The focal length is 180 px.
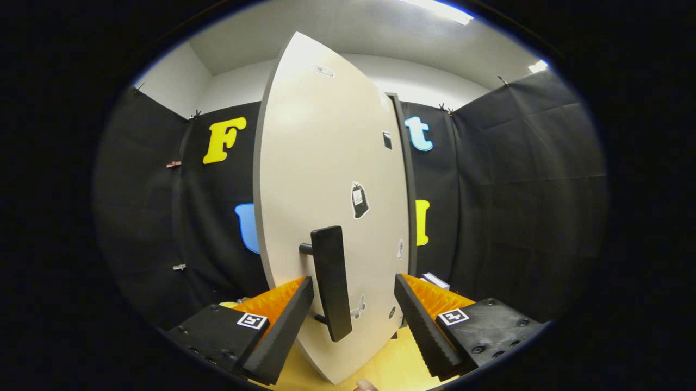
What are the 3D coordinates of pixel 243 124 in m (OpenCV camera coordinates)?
(-0.561, -0.464, 0.706)

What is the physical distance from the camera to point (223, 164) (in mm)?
687

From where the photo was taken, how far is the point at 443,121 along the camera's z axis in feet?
3.193

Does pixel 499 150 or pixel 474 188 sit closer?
pixel 499 150

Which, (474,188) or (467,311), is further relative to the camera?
(474,188)

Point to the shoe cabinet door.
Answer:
(326, 179)

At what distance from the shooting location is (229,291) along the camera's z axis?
653 mm

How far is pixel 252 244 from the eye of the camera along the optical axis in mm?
699

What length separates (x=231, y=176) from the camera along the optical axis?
696 millimetres

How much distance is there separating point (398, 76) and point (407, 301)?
143.0 centimetres

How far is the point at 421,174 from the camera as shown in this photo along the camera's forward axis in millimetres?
950

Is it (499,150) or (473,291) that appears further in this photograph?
(473,291)

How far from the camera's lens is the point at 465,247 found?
92.7 cm

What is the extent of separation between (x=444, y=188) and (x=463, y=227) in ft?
0.998

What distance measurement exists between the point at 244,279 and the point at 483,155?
57.88 inches

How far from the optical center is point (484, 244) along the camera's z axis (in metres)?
0.791

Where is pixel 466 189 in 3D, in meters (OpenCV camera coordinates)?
(0.709, -0.092, 0.947)

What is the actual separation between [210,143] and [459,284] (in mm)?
1821
